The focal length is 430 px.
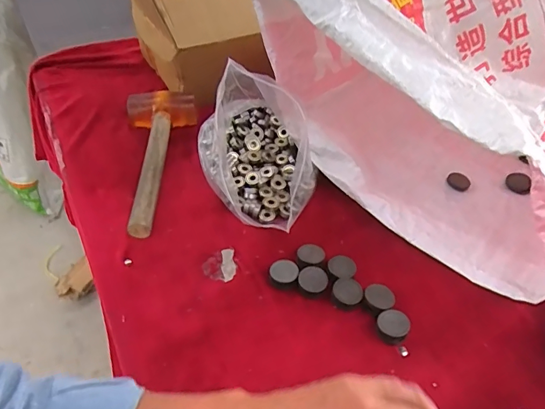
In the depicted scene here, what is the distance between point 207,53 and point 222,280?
0.40m

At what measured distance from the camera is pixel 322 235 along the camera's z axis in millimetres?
543

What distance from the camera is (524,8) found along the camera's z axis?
58.3cm

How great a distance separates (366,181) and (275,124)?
179mm

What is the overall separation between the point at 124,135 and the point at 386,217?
1.439 ft

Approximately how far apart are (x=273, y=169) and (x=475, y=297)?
0.31m

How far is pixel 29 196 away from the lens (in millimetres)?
1566

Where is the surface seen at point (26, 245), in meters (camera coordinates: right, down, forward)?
(-0.859, 0.142, 1.488)

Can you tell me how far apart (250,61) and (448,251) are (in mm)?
456

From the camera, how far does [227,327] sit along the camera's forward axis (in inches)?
17.89

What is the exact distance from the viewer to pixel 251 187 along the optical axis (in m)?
0.59

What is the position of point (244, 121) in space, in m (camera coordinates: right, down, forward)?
(-0.044, -0.130, 0.666)

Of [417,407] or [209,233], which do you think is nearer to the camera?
[417,407]

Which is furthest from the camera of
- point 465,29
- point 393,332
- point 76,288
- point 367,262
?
point 76,288

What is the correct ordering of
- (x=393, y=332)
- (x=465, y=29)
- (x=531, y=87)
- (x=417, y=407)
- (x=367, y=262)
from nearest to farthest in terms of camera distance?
(x=417, y=407), (x=393, y=332), (x=367, y=262), (x=465, y=29), (x=531, y=87)

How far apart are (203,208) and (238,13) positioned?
0.49 meters

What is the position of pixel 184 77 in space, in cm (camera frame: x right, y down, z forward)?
(-15.4, -22.0, 74.1)

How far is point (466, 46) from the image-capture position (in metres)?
0.60

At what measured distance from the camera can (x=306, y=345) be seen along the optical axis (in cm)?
43.6

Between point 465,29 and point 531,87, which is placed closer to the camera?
point 465,29

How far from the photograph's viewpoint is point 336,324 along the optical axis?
1.497ft

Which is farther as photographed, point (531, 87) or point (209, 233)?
point (531, 87)

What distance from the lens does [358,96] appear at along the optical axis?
2.324ft
